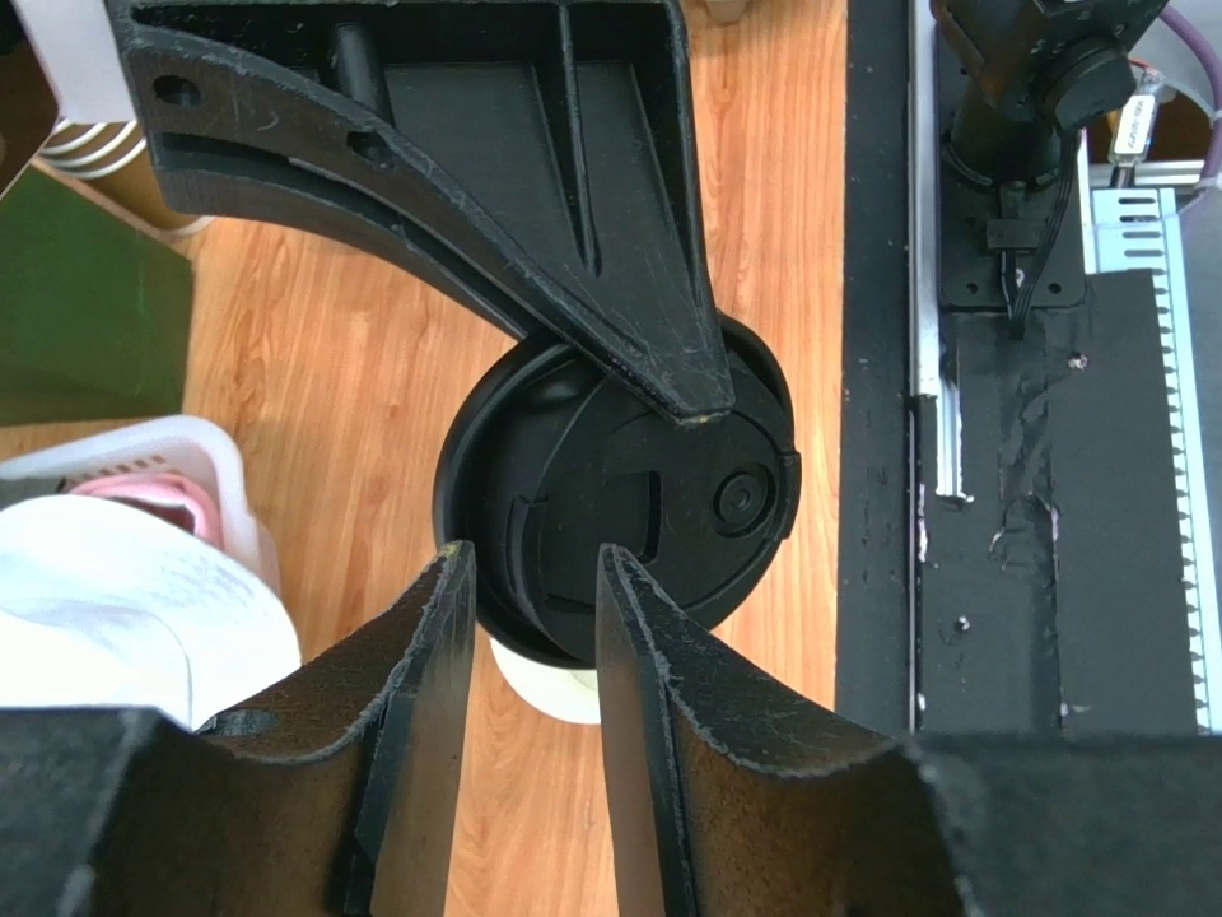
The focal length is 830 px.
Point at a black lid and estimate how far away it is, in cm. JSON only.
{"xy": [575, 473], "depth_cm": 16.4}
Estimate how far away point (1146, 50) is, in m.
0.454
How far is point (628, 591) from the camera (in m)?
0.119
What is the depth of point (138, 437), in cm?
41.4
